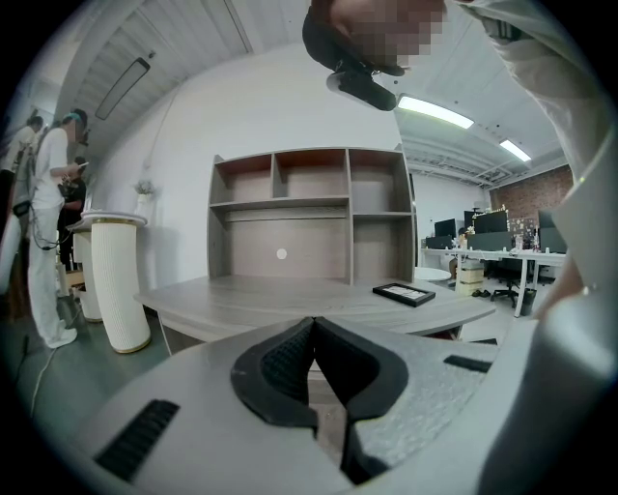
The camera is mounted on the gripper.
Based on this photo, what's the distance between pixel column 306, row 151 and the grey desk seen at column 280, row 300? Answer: around 22.5 in
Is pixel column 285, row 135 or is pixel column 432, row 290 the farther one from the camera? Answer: pixel column 285, row 135
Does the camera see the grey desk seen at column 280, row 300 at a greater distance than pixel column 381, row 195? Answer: no
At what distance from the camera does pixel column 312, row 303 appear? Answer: around 14.5 in
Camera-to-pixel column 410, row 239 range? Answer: around 20.6 in
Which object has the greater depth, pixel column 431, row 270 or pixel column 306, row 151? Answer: pixel column 431, row 270
